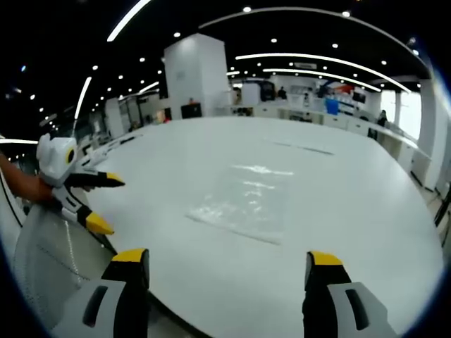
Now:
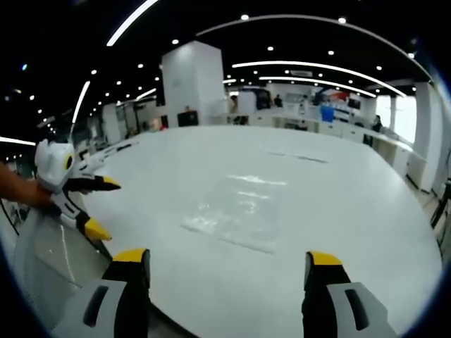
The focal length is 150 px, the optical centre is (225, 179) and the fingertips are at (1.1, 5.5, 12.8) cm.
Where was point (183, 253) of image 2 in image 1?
[187, 245]
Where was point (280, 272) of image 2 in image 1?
[285, 264]
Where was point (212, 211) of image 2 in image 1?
[217, 202]
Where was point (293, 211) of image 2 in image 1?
[299, 202]
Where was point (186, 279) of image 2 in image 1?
[189, 271]
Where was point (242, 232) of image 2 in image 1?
[248, 222]
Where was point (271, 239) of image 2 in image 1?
[277, 229]
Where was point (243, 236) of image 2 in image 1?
[249, 227]
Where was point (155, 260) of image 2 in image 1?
[158, 252]
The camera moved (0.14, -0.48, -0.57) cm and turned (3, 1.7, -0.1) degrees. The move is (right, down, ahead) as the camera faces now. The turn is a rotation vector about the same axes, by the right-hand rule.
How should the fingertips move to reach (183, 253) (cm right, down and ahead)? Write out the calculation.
In image 1: (187, 245)
Lens distortion: too large to triangulate
Depth ≈ 20.2 cm
Right of the camera ≈ -6.4 cm
Down from the camera ≈ 11.4 cm
From the fingertips = (right, down, depth) - fingertips = (-6.4, 11.4, 20.2) - (1.1, 5.5, 12.8) = (-7.5, 5.9, 7.4) cm
Between the fingers? no
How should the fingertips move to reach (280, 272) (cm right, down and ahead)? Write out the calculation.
In image 1: (285, 264)
Lens distortion: too large to triangulate
Depth ≈ 16.3 cm
Right of the camera ≈ 7.3 cm
Down from the camera ≈ 12.5 cm
From the fingertips = (right, down, depth) - fingertips = (7.3, 12.5, 16.3) - (1.1, 5.5, 12.8) = (6.2, 7.0, 3.5) cm
Between the fingers? no
